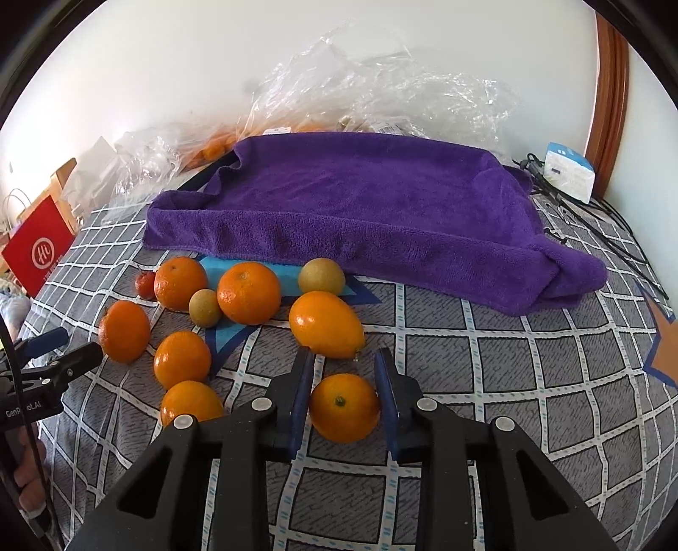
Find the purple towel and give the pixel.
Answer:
(360, 203)

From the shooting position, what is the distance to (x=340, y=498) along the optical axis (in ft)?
0.278

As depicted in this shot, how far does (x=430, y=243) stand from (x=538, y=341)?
9.4 centimetres

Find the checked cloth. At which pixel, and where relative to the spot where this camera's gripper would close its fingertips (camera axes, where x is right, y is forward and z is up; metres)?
(508,360), offset (0.092, -0.007, -0.004)

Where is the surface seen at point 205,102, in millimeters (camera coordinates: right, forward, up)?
(-289, 384, 386)

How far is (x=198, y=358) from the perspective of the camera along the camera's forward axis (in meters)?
0.118

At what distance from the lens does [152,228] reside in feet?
0.669

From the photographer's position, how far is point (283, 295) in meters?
0.166

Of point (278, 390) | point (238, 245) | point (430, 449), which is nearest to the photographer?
point (430, 449)

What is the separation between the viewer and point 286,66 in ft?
0.967

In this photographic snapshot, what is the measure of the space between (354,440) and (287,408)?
1.52 inches

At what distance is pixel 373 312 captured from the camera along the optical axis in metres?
0.154

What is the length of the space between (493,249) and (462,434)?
4.30 inches

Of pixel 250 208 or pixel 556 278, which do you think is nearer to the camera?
pixel 556 278

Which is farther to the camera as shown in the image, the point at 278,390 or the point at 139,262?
the point at 139,262

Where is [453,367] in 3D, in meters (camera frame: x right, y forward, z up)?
(0.057, 0.125, -0.042)

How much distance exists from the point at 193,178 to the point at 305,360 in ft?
0.843

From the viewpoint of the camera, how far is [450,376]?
0.122m

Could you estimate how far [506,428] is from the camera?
61 mm
